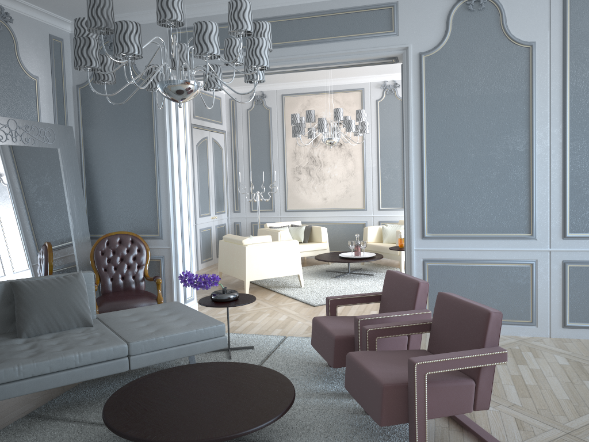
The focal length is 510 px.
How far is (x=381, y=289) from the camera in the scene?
5586 mm

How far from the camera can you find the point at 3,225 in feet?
12.5

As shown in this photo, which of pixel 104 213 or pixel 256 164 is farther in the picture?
pixel 256 164

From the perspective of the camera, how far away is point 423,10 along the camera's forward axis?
390 cm

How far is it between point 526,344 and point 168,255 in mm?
3015

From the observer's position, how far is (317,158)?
7909 mm

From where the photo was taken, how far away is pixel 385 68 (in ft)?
23.3

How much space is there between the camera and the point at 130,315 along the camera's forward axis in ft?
11.3

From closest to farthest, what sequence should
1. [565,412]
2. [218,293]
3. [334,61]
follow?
[565,412] → [218,293] → [334,61]

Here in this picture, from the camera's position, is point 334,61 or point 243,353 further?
point 334,61

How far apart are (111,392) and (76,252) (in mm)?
1852

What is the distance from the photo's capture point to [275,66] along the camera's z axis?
4265mm

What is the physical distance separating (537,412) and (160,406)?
6.22 feet

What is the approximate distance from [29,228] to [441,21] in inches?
142

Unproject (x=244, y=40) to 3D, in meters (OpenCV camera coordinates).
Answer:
(-0.42, -1.44, 4.30)

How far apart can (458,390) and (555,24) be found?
9.23 ft

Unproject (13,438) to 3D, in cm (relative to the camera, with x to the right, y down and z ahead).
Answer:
(-138, 111, 251)

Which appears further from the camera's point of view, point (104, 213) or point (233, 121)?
point (233, 121)

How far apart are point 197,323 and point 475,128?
247 cm

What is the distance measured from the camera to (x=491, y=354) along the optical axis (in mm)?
2198

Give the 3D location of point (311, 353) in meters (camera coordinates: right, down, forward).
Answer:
(0.12, 1.00, 3.60)

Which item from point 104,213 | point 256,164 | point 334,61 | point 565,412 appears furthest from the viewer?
point 256,164

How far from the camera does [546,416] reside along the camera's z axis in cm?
258
